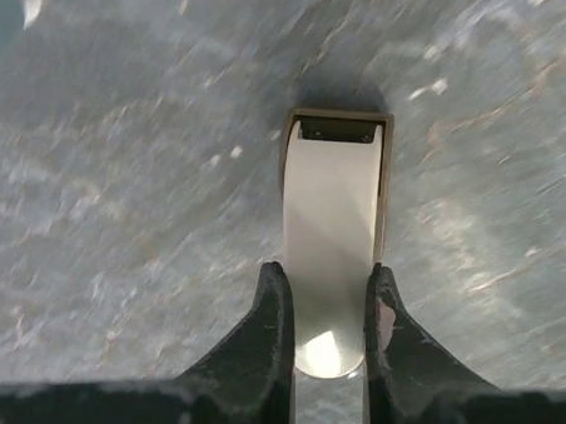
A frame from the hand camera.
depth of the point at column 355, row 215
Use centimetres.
12.6 centimetres
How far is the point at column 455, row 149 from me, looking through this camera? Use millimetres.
151 millimetres
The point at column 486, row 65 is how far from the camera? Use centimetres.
13.1 centimetres
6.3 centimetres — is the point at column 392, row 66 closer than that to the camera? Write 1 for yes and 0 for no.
0
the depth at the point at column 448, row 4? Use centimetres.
12.2 centimetres
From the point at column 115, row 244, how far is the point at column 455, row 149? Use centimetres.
12.1 centimetres
